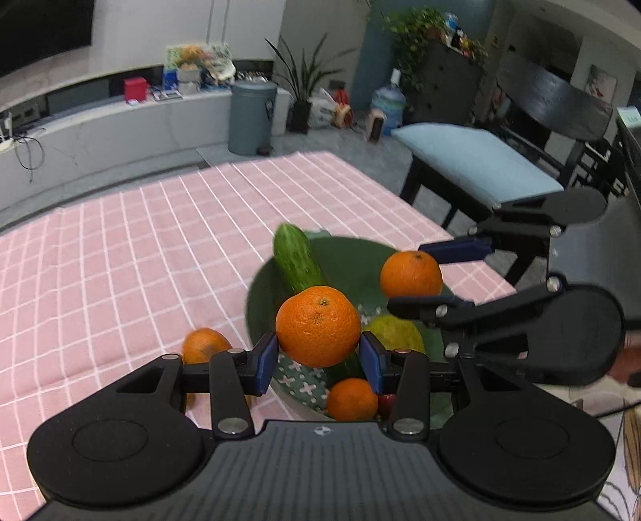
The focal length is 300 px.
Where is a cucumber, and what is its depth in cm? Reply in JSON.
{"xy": [298, 260], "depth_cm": 23.6}
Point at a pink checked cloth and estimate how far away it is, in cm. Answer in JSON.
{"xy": [140, 248], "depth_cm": 33.6}
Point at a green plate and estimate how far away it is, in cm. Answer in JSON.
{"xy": [257, 296], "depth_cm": 23.1}
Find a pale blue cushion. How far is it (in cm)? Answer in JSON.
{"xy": [476, 160], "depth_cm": 57.5}
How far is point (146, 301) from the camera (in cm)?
28.3
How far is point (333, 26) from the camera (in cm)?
163.9
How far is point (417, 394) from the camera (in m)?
0.077
